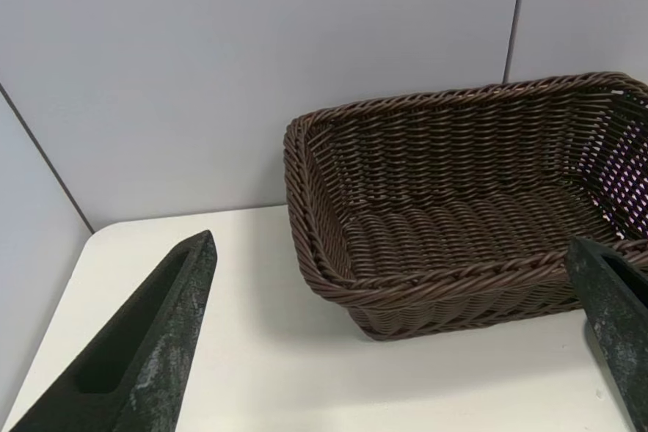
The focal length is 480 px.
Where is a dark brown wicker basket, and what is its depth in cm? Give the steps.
Position in the image: (529, 202)
Endpoints: (516, 83), (550, 314)
Size in pixels = √((550 - 516)² + (314 - 83)²) = 233 px
Real size ≈ 19.0 cm
Depth = focal length × real size / size in pixels = 480 × 19.0 / 233 = 39.1 cm
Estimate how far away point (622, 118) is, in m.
0.388
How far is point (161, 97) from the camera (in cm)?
38.3
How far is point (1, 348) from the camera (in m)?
0.341
